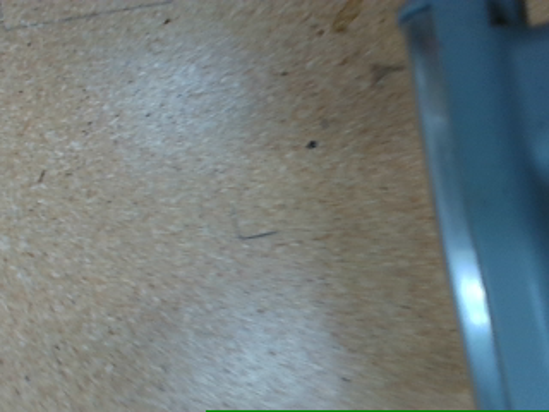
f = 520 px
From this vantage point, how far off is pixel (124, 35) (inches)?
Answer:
Close to 8.9 in.
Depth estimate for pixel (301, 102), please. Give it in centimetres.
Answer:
Approximately 22.4 cm.
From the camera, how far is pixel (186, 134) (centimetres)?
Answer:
About 22.1 cm.
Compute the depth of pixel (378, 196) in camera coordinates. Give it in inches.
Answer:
It's roughly 8.7 in from the lens.
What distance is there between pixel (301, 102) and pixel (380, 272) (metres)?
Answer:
About 0.079 m.
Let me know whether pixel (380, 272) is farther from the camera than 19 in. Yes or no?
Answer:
No
